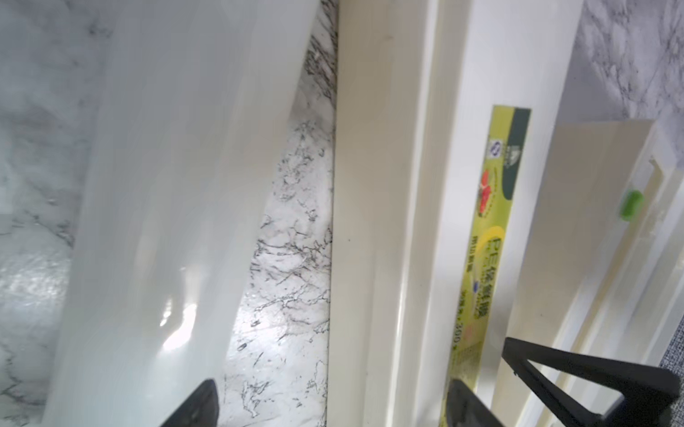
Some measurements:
the surface at 30,194/the surface at 528,380 farther from lens = the surface at 528,380
the surface at 475,351 depth estimate = 15 centimeters
the surface at 15,60 ↔ the surface at 482,8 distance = 17 centimeters
the surface at 378,321 z-depth = 15 centimeters
